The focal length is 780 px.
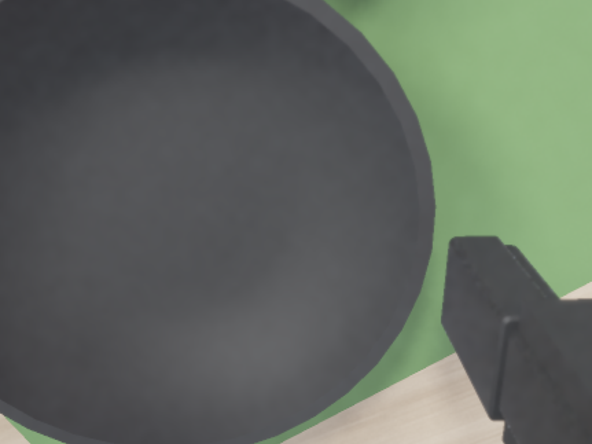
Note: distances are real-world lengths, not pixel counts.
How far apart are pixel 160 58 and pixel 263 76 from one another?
0.066 ft

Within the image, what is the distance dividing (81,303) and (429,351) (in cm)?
8.2

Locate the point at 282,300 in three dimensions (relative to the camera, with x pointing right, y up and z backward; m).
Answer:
(-0.003, -0.017, -0.170)

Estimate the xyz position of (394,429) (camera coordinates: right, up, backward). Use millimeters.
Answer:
(25, -52, -197)

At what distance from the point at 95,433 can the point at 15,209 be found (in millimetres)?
49

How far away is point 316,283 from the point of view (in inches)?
6.56

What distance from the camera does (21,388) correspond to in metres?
0.16

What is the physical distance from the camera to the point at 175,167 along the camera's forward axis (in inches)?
6.21

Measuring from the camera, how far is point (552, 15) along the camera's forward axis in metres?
0.16

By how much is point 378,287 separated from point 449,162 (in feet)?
0.10

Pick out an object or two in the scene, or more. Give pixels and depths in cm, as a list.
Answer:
- bowl (153, 208): 16.1 cm

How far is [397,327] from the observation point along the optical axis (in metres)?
0.15

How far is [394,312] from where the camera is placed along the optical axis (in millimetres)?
153

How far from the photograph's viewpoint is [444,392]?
0.633ft

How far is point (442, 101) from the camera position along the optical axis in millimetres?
162
